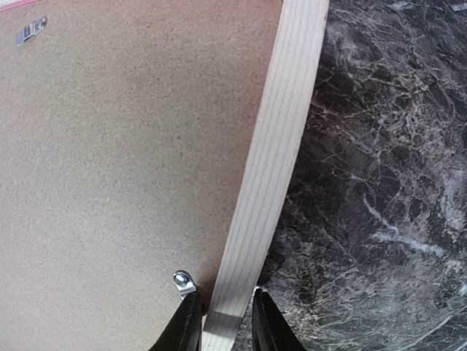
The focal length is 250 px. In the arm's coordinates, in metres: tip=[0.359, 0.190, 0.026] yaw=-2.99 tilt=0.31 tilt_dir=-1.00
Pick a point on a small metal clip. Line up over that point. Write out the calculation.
Small metal clip: at (36, 27)
Spot straight below the gripper: (227, 303)
Gap right in the picture ≈ -0.102 m
Gap up in the picture ≈ 0.130 m
Picture right, in the arm's axes = (cos(yaw), sin(yaw)) = (cos(-2.99), sin(-2.99)) = (-0.989, -0.151)
Picture up, in the arm's axes = (-sin(yaw), cos(yaw)) = (0.151, -0.989)
Move = gap right × picture right + gap up × picture up = -0.102 × (-0.989, -0.151) + 0.130 × (0.151, -0.989) = (0.121, -0.113) m
Target = tip + move = (0.359, 0.190) + (0.121, -0.113) = (0.480, 0.077) m
Distance to move = √(0.121² + (-0.113)²) = 0.166 m
Already lined up (within 0.02 m)? 0.166 ≥ 0.02, so no
